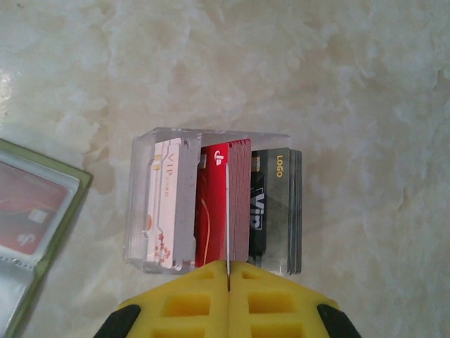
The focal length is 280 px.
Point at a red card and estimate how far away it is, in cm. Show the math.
Position in the image: (31, 200)
Edge pixels: (8, 247), (34, 175)
Apparent size = √((34 − 8)² + (247 − 175)²) = 77 px
Actual size ≈ 5.5 cm
Depth = focal length × actual size / apparent size = 280 × 5.5 / 77 = 20.0 cm
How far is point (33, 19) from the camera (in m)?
0.23
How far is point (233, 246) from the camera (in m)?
0.18
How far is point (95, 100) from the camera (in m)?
0.24
